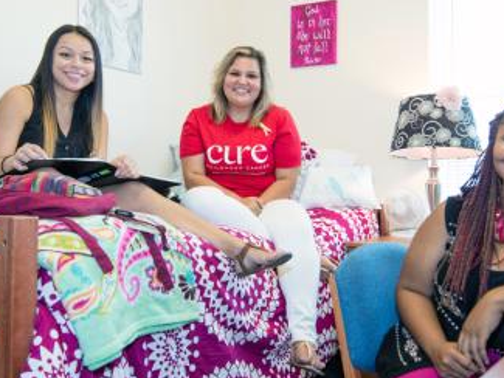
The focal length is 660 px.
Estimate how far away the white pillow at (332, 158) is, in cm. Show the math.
Edge pixels: (311, 162), (359, 163)
Real span ~ 24.8 cm
Span in pixels = sqrt((359 - 311)**2 + (163 - 162)**2) = 48 px
Depth = focal length * real span / span in pixels = 660 * 24.8 / 48 = 341.0 cm
